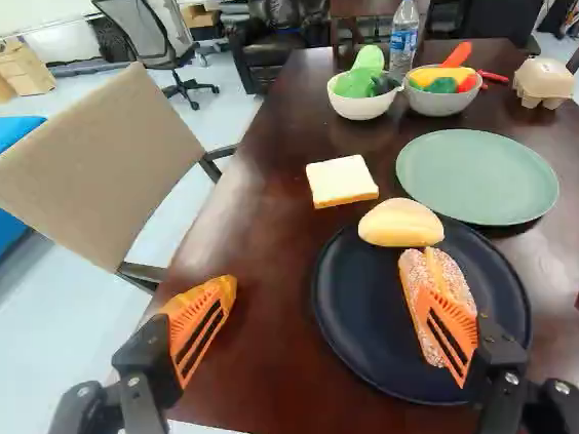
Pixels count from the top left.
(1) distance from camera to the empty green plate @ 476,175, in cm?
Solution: Looks like 42.4 cm.
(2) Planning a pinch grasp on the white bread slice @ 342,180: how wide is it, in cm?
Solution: Just about 11.0 cm.
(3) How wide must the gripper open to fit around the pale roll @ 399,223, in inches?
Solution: It's about 2.6 in across.
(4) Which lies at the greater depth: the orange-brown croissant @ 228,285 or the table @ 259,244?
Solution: The table is more distant.
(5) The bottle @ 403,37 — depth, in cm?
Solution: The bottle @ 403,37 sits about 56.1 cm away.
